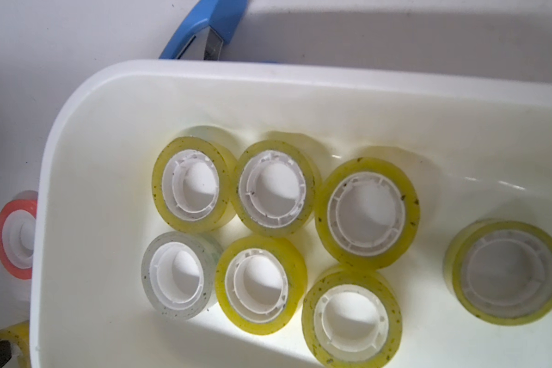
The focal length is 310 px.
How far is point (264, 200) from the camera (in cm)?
17.1
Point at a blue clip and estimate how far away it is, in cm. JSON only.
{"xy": [220, 9], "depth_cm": 16.1}
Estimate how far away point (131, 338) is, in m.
0.189
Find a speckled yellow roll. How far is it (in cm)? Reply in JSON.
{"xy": [257, 304], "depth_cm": 17.6}
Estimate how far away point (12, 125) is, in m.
0.229
